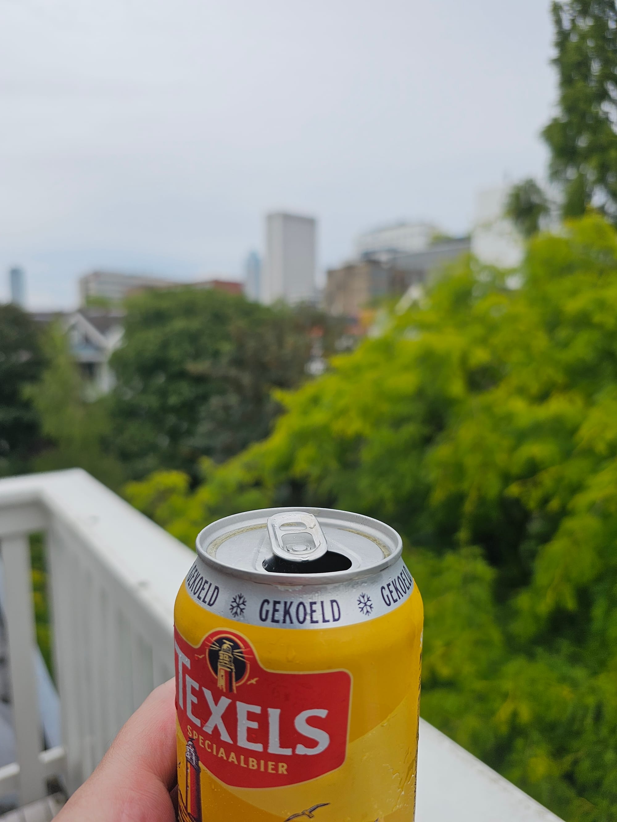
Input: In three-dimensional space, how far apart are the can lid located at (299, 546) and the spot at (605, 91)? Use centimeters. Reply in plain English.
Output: As the crow flies, the can lid located at (299, 546) to the spot at (605, 91) is 19.0 centimeters.
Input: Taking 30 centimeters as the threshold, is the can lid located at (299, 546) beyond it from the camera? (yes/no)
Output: no
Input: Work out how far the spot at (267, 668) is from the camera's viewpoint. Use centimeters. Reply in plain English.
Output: The spot at (267, 668) has a depth from the camera of 18.7 centimeters.
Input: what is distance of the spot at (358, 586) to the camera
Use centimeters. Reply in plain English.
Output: The spot at (358, 586) lies at roughly 19.3 centimeters from the camera.
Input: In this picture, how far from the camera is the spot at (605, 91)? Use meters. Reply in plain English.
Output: The z-distance from the camera to the spot at (605, 91) is 0.269 meters.
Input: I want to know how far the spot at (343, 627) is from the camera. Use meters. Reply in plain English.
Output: The distance from the camera to the spot at (343, 627) is 0.189 meters.
